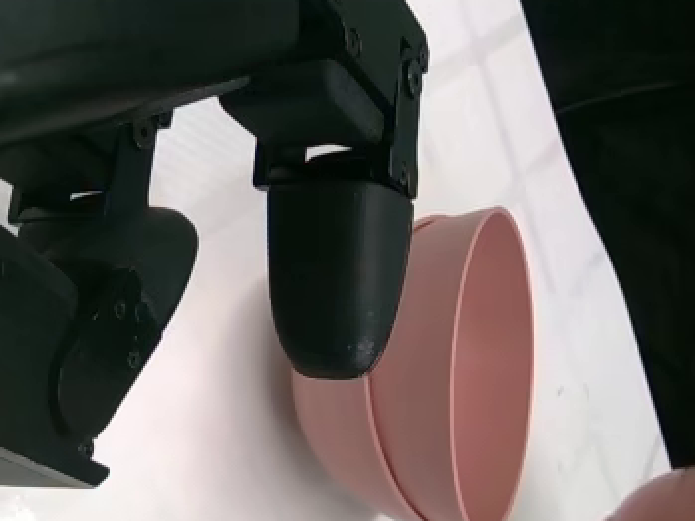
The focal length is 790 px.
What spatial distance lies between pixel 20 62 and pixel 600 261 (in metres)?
0.594

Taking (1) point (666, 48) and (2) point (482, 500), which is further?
(1) point (666, 48)

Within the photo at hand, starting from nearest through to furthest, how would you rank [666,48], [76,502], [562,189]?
[76,502] < [562,189] < [666,48]

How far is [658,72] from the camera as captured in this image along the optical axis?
790 mm

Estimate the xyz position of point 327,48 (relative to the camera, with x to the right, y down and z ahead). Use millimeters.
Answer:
(-3, -30, 110)

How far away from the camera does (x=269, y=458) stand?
292mm

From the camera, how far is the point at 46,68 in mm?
63

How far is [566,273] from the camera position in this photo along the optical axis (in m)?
0.551

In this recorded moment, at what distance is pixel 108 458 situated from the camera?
234mm

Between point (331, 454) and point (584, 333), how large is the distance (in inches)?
13.54

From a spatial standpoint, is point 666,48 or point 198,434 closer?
point 198,434

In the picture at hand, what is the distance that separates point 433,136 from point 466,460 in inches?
6.96

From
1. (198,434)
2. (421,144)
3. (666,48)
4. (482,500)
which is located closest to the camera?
(198,434)

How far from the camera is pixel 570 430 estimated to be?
0.524 meters

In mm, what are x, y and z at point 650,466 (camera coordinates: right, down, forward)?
(245, 167, 649)

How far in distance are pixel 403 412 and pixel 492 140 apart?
0.899 feet

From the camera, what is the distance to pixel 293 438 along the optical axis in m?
0.304

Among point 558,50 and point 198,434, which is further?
point 558,50

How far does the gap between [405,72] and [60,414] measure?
77 millimetres

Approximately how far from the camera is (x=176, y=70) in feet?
0.252

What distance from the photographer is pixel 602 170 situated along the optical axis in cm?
84.9

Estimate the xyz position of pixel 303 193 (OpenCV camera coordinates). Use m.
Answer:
(-0.008, -0.011, 0.135)
